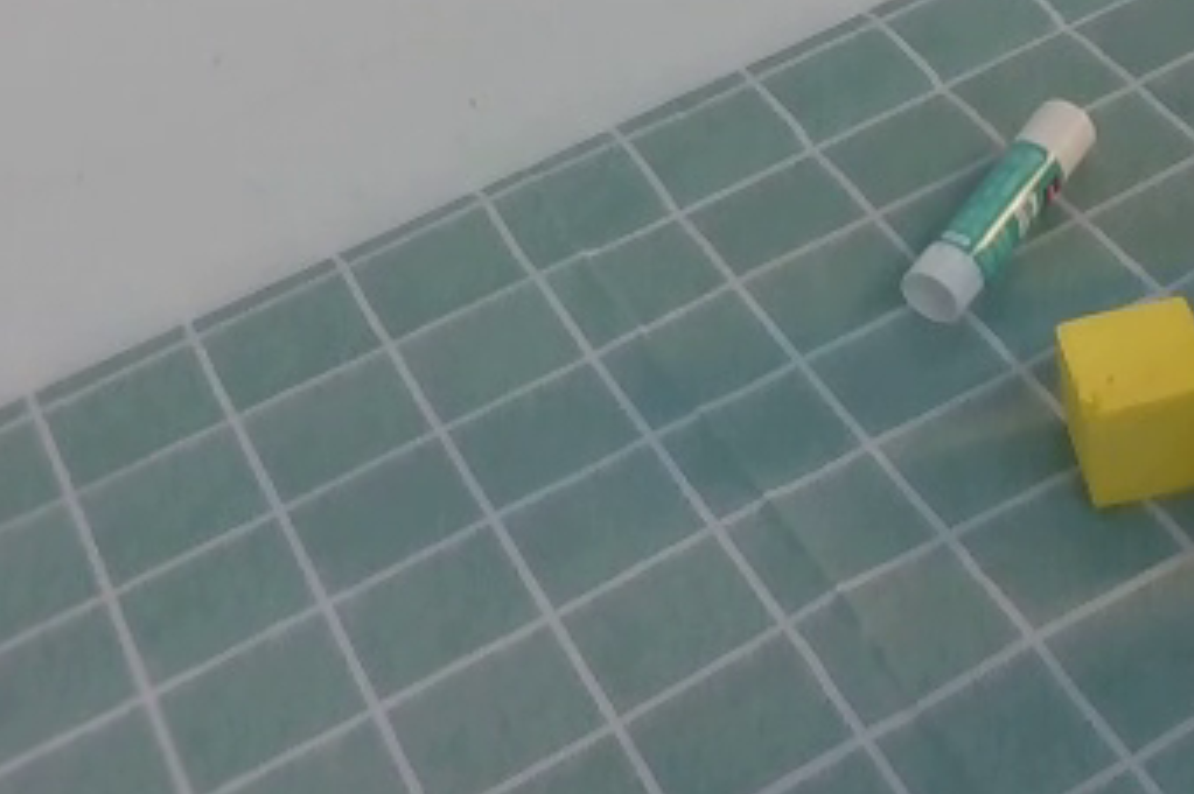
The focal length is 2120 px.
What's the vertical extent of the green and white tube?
19 millimetres.
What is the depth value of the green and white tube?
591 millimetres.
